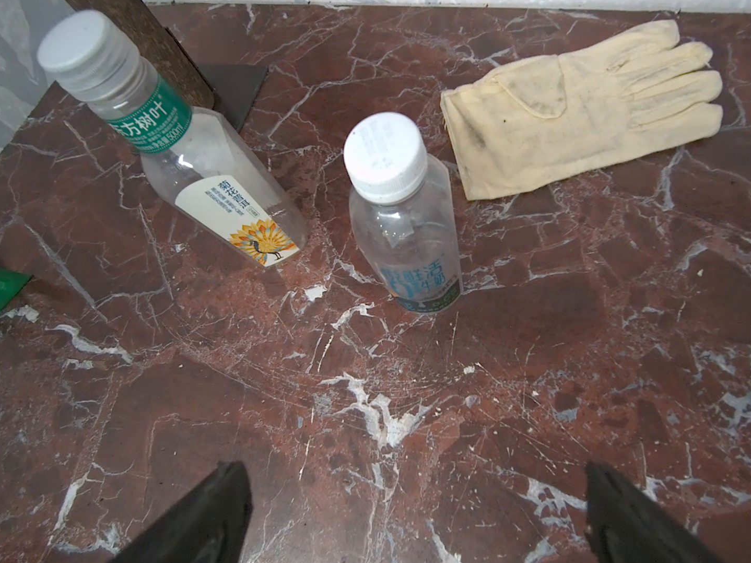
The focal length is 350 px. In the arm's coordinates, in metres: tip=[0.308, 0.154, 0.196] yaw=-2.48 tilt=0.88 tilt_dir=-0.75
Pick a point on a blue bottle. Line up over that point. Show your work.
Blue bottle: at (405, 231)
Spot straight below the gripper: (462, 452)
Offset right in the picture ≈ -0.017 m
Offset up in the picture ≈ 0.106 m
Picture right, in the arm's axes = (cos(yaw), sin(yaw)) = (cos(-2.48), sin(-2.48)) = (-0.789, -0.614)
Picture up, in the arm's axes = (-sin(yaw), cos(yaw)) = (0.614, -0.789)
Move = offset right × picture right + offset up × picture up = -0.017 × (-0.789, -0.614) + 0.106 × (0.614, -0.789) = (0.078, -0.073) m
Goal = tip + move = (0.308, 0.154) + (0.078, -0.073) = (0.386, 0.081) m
Distance to move = √(0.078² + (-0.073)²) = 0.107 m
Already lined up (within 0.02 m)? 0.107 ≥ 0.02, so no
